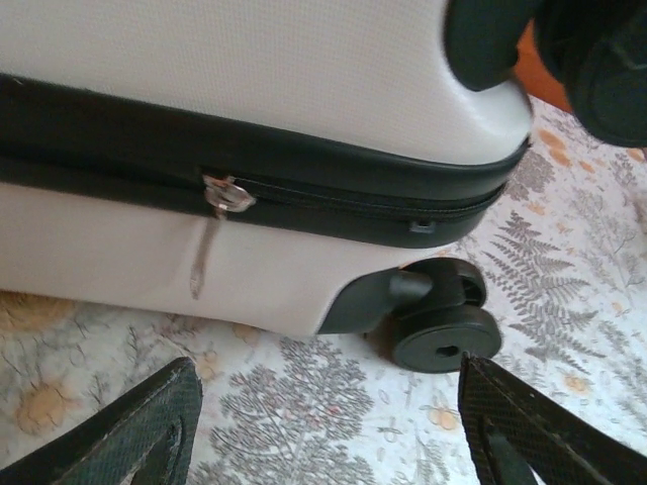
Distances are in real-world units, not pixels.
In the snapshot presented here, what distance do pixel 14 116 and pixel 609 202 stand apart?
52.6 cm

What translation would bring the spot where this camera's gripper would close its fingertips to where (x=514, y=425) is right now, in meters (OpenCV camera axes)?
(0.032, 0.000, -0.027)

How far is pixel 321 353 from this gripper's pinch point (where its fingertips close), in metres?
0.125

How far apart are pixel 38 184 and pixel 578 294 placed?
0.359 metres

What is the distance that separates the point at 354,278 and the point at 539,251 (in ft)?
0.833

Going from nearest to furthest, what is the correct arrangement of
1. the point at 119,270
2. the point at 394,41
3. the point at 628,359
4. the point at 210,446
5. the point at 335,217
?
1. the point at 394,41
2. the point at 335,217
3. the point at 119,270
4. the point at 210,446
5. the point at 628,359

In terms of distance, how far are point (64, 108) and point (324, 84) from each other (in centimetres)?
6.0

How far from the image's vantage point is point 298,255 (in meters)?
0.143

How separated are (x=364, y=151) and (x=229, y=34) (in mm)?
41

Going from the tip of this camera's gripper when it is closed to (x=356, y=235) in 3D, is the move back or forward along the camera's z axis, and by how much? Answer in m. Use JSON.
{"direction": "forward", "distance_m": 0.030}

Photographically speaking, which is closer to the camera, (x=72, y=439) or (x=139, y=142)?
(x=72, y=439)

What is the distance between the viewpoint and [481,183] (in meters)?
0.113

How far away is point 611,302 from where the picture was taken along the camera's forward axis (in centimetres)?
32.3

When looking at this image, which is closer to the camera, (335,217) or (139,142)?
(139,142)

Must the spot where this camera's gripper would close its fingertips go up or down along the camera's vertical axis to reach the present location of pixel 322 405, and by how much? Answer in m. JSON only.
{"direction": "down", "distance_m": 0.050}

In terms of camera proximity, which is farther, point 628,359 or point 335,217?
point 628,359

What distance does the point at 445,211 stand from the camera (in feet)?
0.394

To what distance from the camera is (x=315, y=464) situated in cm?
18.0

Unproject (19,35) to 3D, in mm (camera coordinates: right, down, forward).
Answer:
(-62, -42, 80)

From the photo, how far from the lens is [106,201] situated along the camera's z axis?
12.0 cm

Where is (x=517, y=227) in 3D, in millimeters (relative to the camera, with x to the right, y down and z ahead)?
(173, -12, 352)

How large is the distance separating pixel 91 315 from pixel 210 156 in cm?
13.9

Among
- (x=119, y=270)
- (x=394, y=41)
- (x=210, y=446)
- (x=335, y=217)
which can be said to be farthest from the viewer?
(x=210, y=446)

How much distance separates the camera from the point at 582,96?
4.23 inches

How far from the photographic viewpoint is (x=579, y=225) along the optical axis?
1.271 feet

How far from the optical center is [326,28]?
83 mm

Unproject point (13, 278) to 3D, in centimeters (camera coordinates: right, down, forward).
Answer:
(-12.2, 1.5, 15.3)
